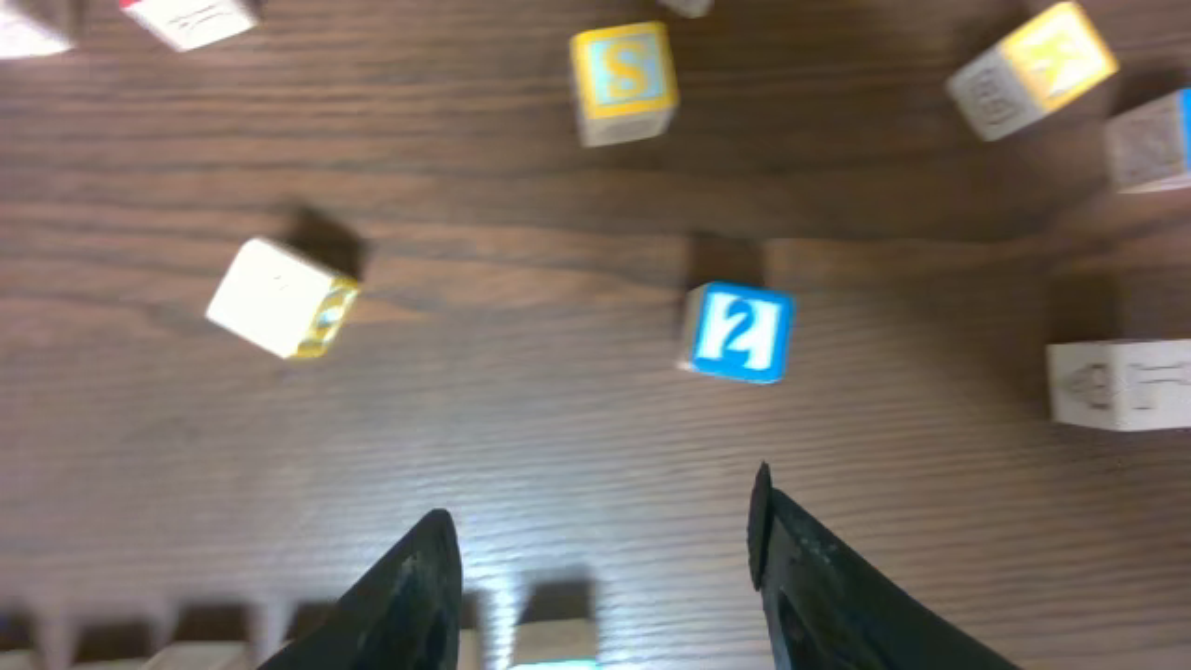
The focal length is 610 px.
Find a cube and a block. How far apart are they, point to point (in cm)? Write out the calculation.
Cube: at (283, 298), depth ≈ 19.5 cm
Block: at (622, 67), depth ≈ 20.2 cm
Offset across the image ≈ 13.5 cm
Depth offset = 20.2 - 19.5 = 0.7 cm
Straight-line distance = √(offset across the image² + depth offset²) = √(13.5² + 0.7²) = 13.5 cm
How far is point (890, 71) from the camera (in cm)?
23.7
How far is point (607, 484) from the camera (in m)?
0.23
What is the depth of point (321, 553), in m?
0.22
